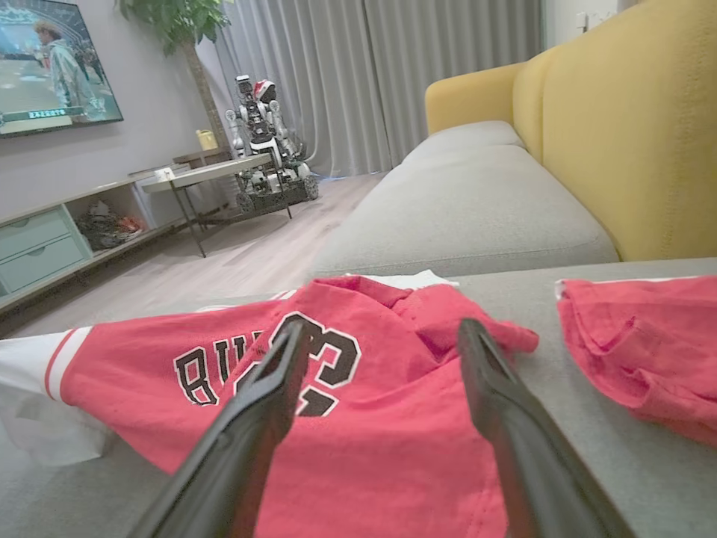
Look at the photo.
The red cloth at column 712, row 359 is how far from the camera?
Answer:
18.8 centimeters, roughly.
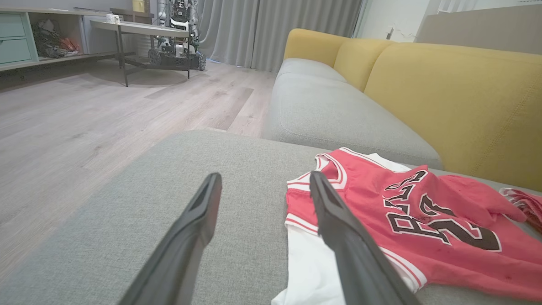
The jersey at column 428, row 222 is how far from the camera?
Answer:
28.5 centimeters, roughly.
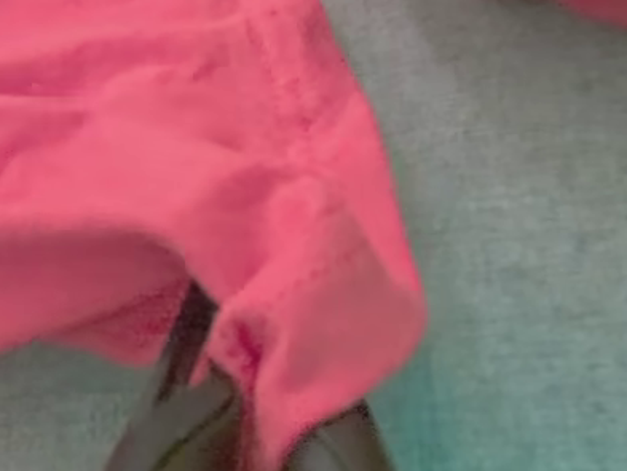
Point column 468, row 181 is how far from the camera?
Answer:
15.2 centimeters, roughly.
